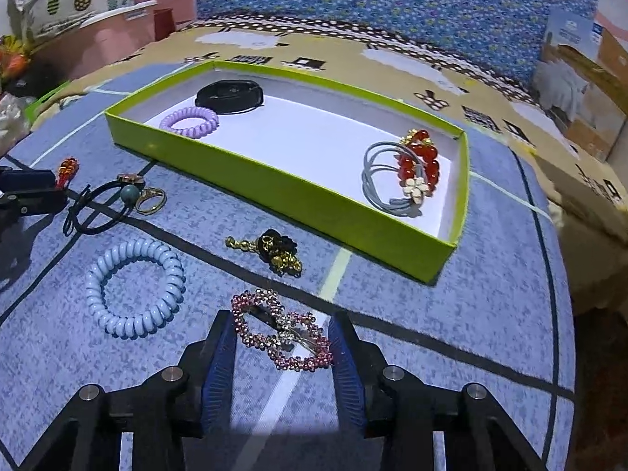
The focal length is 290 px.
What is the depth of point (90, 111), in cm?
27.3
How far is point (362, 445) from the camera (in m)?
0.091
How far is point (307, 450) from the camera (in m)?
0.091
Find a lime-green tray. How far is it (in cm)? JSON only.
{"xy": [282, 186], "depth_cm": 14.7}
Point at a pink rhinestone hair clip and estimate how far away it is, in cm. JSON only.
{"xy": [282, 335], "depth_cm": 11.9}
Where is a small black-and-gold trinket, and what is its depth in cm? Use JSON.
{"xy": [275, 249], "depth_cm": 13.9}
